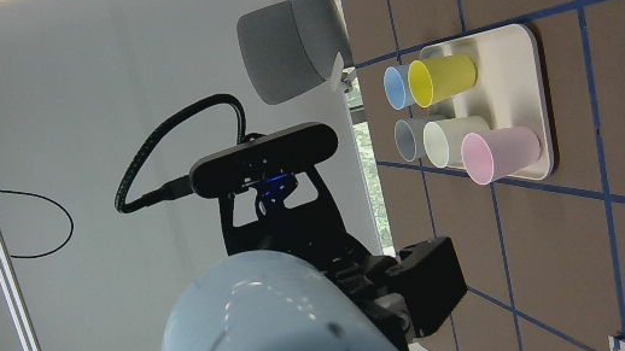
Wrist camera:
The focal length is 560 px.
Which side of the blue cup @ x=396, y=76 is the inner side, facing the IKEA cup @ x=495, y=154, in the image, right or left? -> right
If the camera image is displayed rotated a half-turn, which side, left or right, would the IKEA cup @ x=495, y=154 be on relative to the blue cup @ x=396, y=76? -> left
